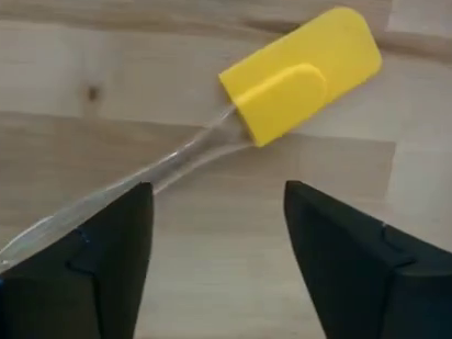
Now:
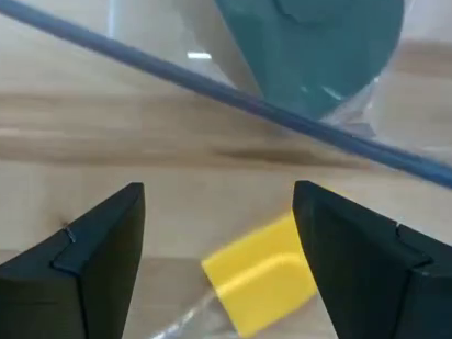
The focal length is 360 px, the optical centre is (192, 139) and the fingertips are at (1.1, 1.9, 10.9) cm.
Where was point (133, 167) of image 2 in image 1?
[165, 34]
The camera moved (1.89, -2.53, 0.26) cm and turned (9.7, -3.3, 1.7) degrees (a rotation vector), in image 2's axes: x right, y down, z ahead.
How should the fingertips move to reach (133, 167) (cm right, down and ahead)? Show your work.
Match in image 1: (165, 34)
Lens distortion: small
Without the rotation = (165, 34) rotated by (-9.7, 3.3, -1.7) degrees = (184, 98)
Parallax in y = 98 - 167 = -69 px
Pixels from centre = 98 - 139 = -41 px
Depth = (focal length · move down - pixels from centre · move ahead) / parallax = (360 · (-2.53) - (-41) · 0.26) / (-69) = (-910.8 - (-10.66)) / (-69) = -900.14 / (-69) = 13.0 cm
Right of the camera = (x - centre x) · depth / focal length = (133 - 192) · 13.0 / 360 = -2.1 cm
Down from the camera = (y - centre y) · depth / focal length = (167 - 139) · 13.0 / 360 = 1.0 cm
Offset = (right, down, depth) - fingertips = (-2.1, 1.0, 13.0) - (1.1, 1.9, 10.9) = (-3.2, -0.9, 2.1) cm
Between the fingers? no
